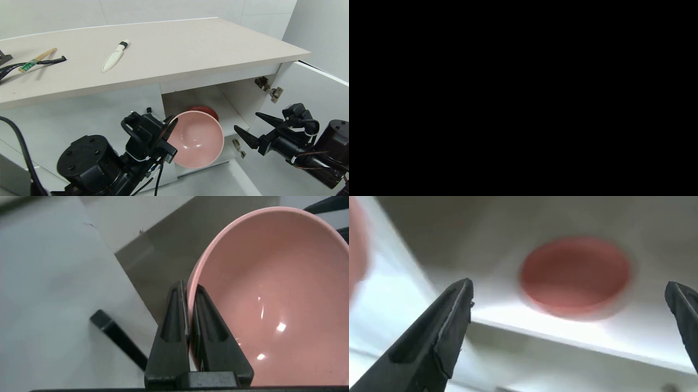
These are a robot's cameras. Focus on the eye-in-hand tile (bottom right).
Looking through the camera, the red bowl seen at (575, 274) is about 397mm away.
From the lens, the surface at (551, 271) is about 412mm away.
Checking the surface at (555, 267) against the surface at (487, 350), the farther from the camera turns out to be the surface at (487, 350).
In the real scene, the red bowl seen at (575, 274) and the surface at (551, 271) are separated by 39mm, point to point.
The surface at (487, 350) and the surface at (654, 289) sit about 453mm from each other.
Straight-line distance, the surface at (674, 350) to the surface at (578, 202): 399mm.
